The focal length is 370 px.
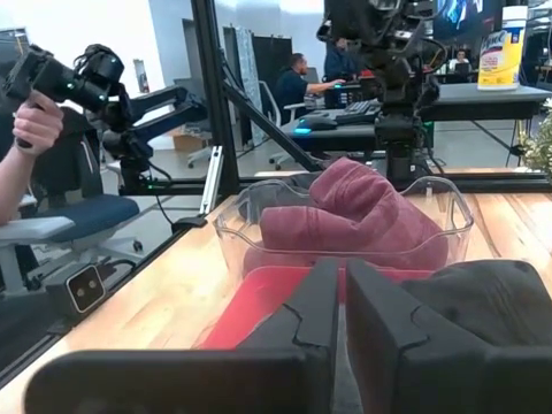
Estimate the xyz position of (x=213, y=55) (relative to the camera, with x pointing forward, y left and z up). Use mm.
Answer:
(697, 113, 278)

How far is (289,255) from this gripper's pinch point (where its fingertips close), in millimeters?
267

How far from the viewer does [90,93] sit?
2.285 feet

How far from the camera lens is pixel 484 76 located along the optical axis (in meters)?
0.937

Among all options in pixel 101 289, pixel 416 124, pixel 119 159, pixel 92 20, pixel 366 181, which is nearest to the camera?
pixel 366 181

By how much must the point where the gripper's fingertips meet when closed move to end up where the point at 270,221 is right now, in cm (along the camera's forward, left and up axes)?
(27.4, 2.4, 0.4)

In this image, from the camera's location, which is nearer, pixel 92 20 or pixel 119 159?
pixel 119 159

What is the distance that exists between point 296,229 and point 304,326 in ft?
1.018

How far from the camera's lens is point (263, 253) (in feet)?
1.245

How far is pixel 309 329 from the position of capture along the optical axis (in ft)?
0.206

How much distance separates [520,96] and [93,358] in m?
1.081

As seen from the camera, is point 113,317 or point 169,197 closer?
point 113,317

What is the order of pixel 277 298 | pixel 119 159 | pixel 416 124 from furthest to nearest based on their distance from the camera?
1. pixel 119 159
2. pixel 416 124
3. pixel 277 298

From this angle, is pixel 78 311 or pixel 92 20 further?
pixel 92 20

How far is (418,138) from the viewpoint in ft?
2.204

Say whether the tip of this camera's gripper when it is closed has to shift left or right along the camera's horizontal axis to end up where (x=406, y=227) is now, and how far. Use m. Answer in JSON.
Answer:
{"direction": "right", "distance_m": 0.111}

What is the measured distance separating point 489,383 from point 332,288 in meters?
0.044

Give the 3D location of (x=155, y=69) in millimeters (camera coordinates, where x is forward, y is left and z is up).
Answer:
(3895, 1206, 1395)

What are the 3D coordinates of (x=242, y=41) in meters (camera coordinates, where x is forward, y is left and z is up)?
(3.667, 0.319, 1.605)

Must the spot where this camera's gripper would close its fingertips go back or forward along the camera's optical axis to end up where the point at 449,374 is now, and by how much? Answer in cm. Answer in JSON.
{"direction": "back", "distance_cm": 6.1}

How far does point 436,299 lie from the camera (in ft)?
0.789

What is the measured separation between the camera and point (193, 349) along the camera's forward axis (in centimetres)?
37.3

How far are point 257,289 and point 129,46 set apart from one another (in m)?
4.084

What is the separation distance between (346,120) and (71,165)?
144.8 cm

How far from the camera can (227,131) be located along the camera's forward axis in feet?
2.534

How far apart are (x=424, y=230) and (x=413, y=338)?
332 millimetres

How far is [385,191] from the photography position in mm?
392
